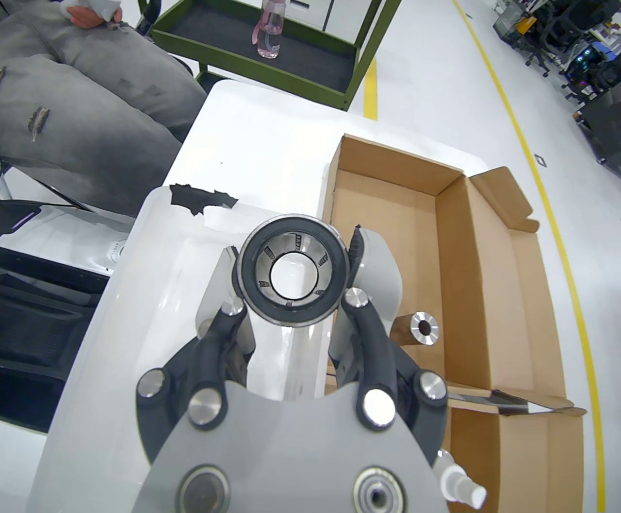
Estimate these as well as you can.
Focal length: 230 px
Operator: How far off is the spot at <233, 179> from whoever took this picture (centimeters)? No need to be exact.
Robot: 36
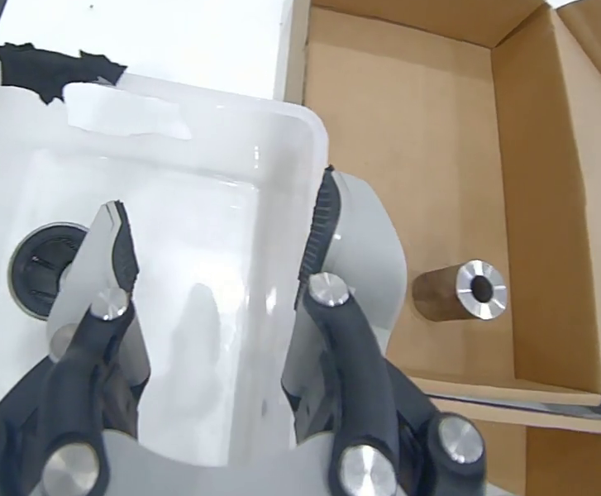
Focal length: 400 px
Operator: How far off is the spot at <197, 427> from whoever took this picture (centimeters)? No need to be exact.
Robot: 26
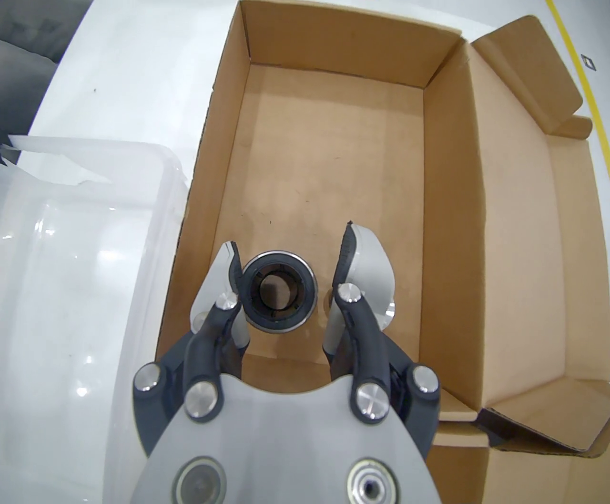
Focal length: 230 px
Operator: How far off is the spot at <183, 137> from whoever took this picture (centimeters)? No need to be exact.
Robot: 24
